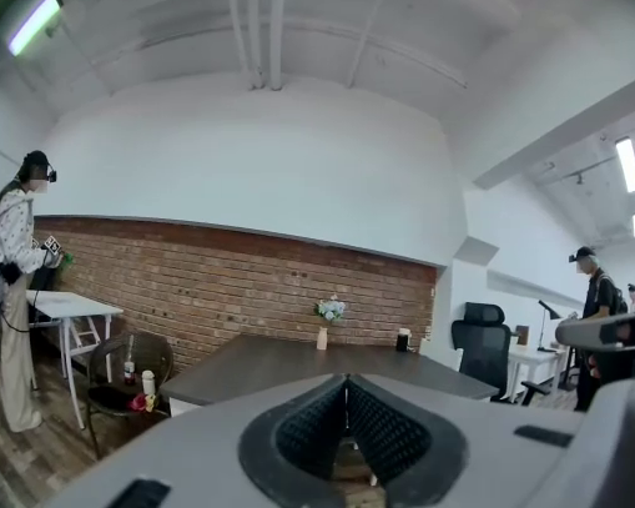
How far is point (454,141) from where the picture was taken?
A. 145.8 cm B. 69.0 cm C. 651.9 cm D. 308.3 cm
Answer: A
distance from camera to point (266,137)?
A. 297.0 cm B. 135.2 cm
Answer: B
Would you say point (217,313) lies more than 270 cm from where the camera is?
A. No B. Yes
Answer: A
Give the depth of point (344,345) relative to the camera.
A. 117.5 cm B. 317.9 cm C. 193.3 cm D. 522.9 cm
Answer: A
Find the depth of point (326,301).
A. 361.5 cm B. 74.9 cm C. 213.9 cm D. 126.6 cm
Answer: D
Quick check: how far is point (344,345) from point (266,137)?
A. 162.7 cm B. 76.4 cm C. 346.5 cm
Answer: A
